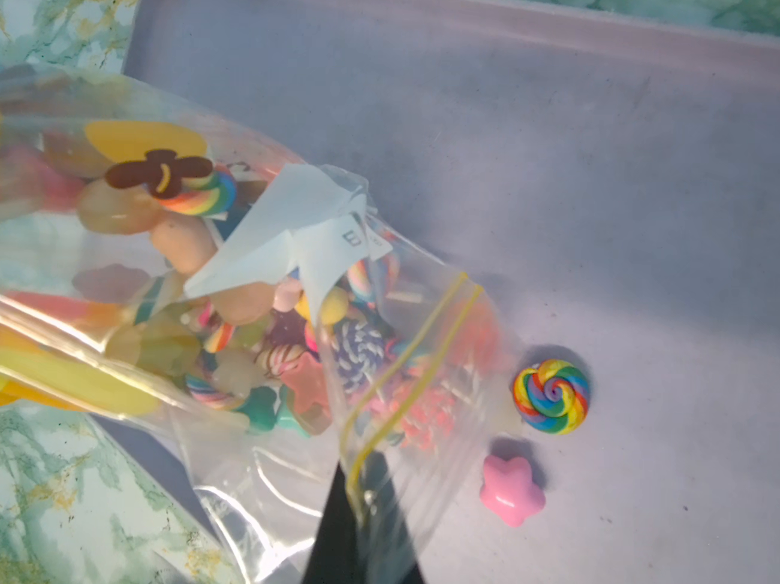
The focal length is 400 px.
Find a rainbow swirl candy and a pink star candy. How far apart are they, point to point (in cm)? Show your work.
Rainbow swirl candy: pixel (551, 396), depth ≈ 15.0 cm
Pink star candy: pixel (512, 489), depth ≈ 15.3 cm
Offset across the image ≈ 3.7 cm
Depth offset = 15.3 − 15.0 = 0.3 cm
Straight-line distance = √(offset across the image² + depth offset²) = √(3.7² + 0.3²) = 3.7 cm
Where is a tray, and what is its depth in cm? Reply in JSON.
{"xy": [623, 174], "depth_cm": 14.8}
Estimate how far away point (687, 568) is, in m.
0.137
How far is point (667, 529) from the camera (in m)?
0.140
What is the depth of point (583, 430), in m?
0.151
